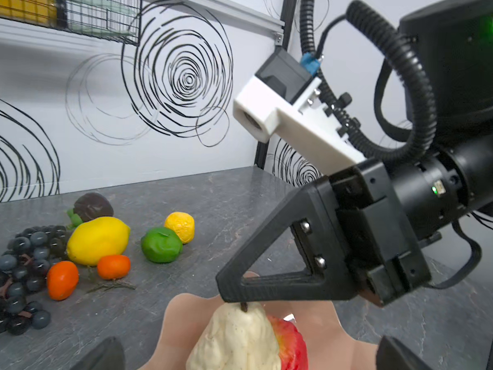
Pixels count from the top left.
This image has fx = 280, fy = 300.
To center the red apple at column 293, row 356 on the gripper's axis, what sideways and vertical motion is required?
right: 4 cm and down: 16 cm

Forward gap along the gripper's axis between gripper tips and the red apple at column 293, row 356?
10 cm

